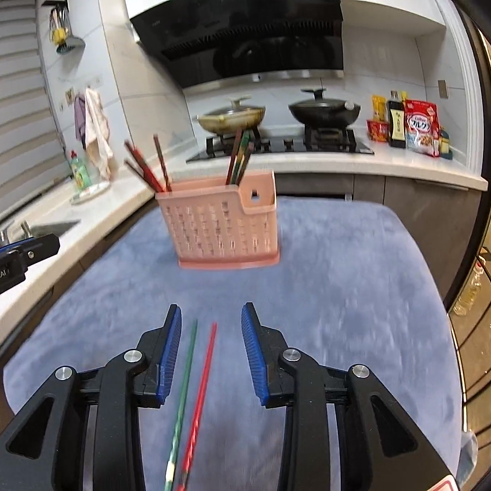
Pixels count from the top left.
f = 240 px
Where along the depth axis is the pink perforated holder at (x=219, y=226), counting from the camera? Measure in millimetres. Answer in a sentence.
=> The pink perforated holder at (x=219, y=226) sits 362 mm from the camera.
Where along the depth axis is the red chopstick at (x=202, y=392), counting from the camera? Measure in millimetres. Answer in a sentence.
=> The red chopstick at (x=202, y=392) sits 233 mm from the camera.
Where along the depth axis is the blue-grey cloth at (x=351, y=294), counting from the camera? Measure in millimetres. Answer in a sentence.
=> The blue-grey cloth at (x=351, y=294) sits 297 mm from the camera.
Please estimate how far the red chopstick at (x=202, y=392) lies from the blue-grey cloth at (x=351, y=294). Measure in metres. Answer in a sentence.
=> In the real scene, the red chopstick at (x=202, y=392) and the blue-grey cloth at (x=351, y=294) are separated by 0.246 m, point to point.
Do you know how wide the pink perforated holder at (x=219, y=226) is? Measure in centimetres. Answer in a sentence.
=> The real width of the pink perforated holder at (x=219, y=226) is roughly 17.8 cm.
